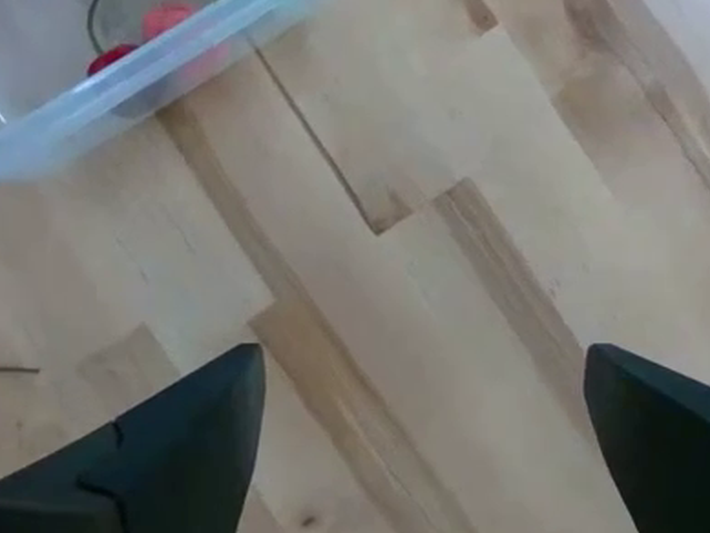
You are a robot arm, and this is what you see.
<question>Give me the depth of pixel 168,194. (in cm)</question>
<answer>22.3</answer>
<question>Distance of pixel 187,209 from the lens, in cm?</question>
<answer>22.3</answer>
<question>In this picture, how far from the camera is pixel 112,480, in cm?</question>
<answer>6.1</answer>
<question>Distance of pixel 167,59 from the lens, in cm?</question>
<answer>15.9</answer>
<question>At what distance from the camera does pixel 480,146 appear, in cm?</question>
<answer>23.0</answer>
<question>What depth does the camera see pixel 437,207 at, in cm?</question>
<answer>22.8</answer>
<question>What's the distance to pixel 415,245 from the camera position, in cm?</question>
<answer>22.7</answer>
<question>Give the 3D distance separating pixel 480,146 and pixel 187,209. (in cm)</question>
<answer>11.4</answer>
